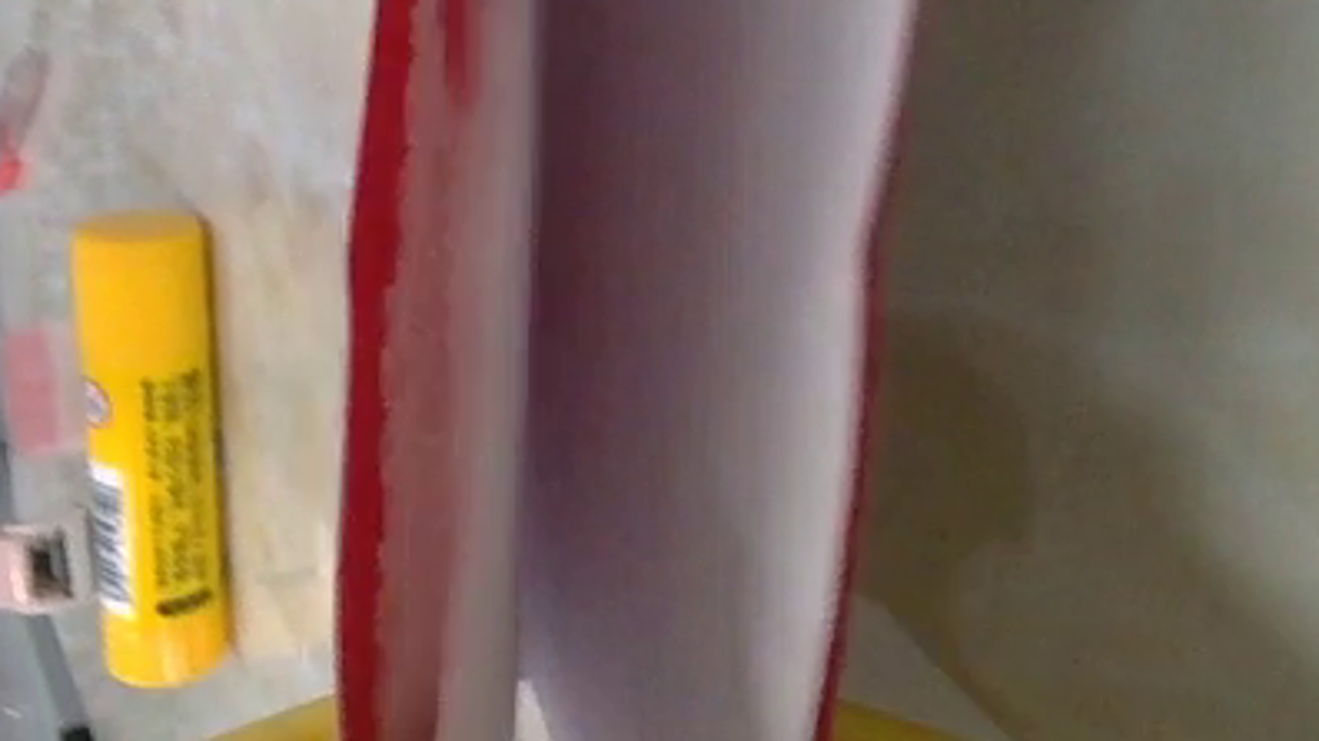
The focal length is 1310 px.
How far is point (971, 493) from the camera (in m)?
0.092
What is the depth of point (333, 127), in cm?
19.3
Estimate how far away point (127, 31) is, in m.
0.299
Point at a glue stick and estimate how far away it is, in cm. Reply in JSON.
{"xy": [144, 267], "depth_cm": 24.7}
